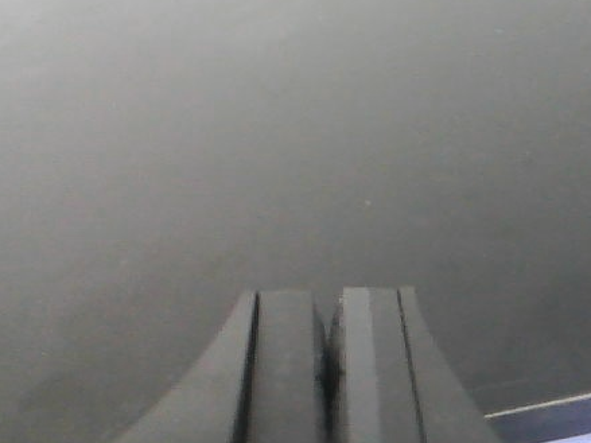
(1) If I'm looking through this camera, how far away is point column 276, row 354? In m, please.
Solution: roughly 0.10 m
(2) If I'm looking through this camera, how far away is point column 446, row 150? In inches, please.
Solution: roughly 13 in
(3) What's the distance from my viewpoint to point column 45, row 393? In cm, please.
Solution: roughly 28 cm
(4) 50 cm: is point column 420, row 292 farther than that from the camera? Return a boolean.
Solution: false
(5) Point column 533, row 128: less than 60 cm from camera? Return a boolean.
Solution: true
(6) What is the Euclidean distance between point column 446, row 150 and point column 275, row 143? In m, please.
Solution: roughly 0.10 m
